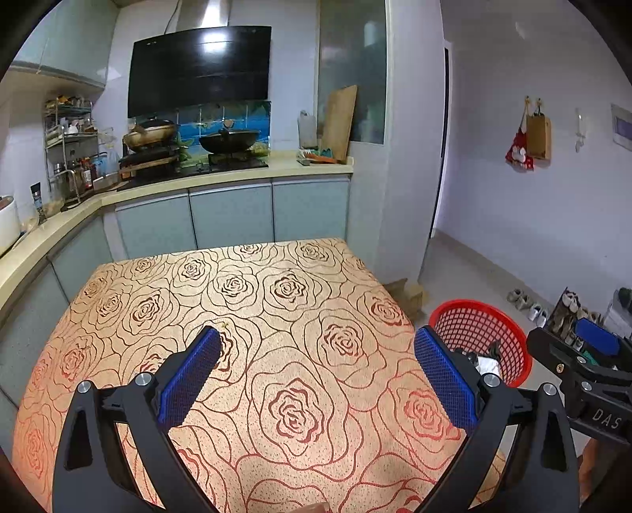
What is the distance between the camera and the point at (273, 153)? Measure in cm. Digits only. 143.0
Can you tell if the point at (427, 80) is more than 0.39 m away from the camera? Yes
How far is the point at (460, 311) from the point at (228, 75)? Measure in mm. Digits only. 1513
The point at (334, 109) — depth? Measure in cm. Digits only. 108.8
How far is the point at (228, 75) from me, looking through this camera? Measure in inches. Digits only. 39.7
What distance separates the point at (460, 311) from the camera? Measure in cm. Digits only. 39.7
